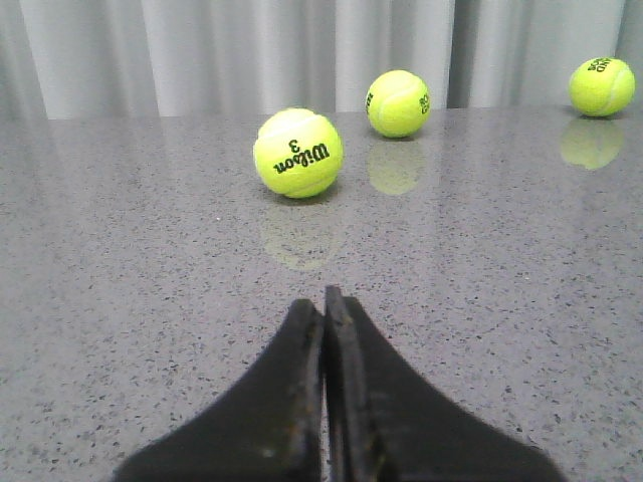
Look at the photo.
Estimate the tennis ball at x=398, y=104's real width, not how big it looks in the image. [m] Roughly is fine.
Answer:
0.06 metres
